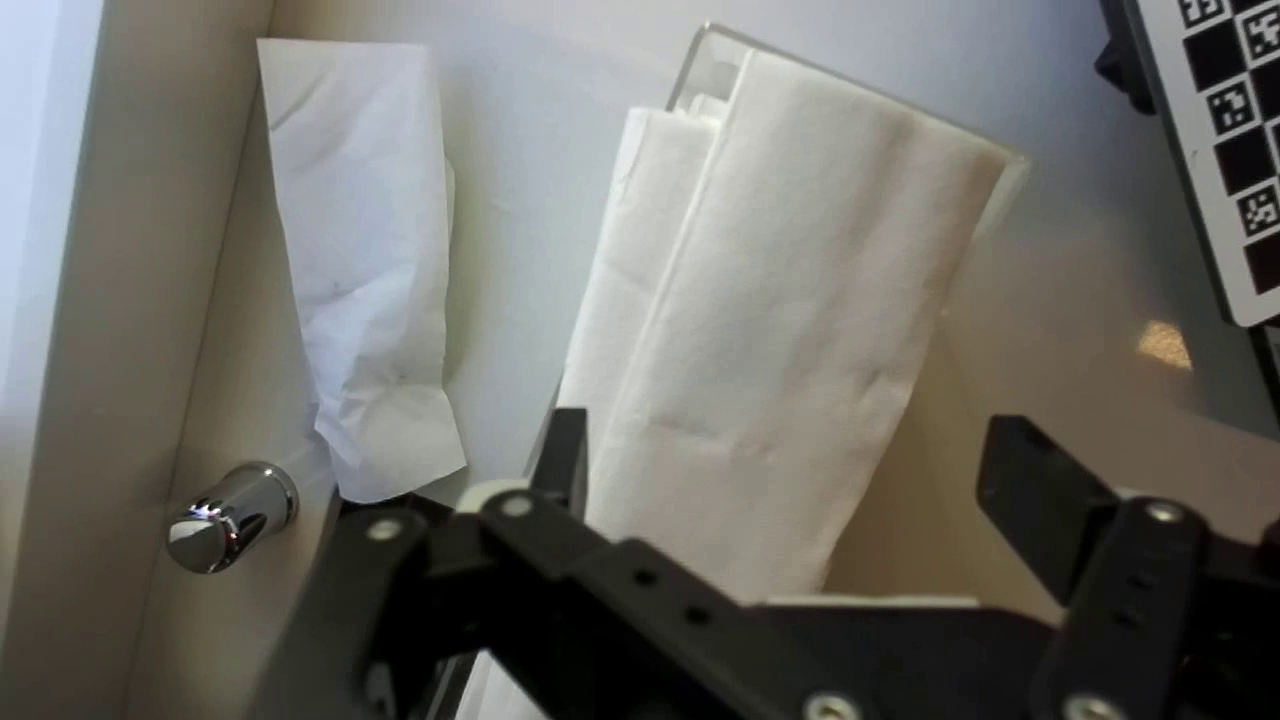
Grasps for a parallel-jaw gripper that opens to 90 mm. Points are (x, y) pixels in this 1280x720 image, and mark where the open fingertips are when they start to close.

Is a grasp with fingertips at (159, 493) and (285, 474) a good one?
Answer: No

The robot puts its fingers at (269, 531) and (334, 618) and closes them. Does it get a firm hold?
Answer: No

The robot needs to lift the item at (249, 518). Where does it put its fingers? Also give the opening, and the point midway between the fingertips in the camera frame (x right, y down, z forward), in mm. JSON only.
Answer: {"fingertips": [[199, 472], [267, 560]], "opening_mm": 63, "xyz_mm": [-235, 87, 418]}

